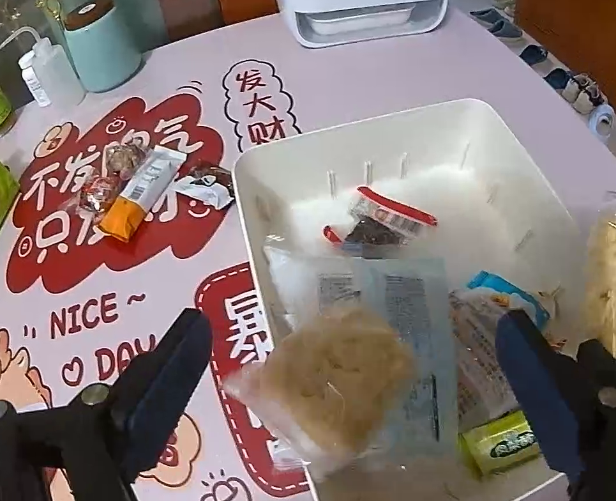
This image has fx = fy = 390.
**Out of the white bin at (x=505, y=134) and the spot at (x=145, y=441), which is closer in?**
The spot at (x=145, y=441) is in front.

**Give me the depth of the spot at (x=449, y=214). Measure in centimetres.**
Somewhere near 36.8 cm.

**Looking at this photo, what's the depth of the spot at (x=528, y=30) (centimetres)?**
I'd say 169.5 cm.

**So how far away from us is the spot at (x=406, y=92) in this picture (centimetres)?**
It's about 46.7 cm away.

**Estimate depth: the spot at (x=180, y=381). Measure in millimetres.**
Maybe 96 mm.

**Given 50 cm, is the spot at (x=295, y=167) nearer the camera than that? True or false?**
True.

